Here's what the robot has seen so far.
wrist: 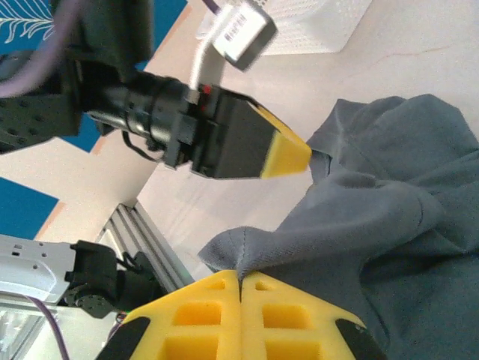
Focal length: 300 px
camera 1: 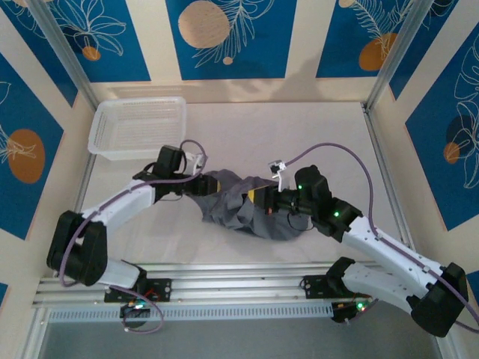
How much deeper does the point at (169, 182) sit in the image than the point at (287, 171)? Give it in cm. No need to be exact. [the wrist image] 41
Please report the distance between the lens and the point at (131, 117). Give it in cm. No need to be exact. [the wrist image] 24
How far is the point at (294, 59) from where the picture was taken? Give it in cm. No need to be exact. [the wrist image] 52
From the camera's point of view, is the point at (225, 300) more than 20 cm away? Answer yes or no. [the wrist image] No
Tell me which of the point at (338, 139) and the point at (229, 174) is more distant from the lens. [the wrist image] point at (338, 139)
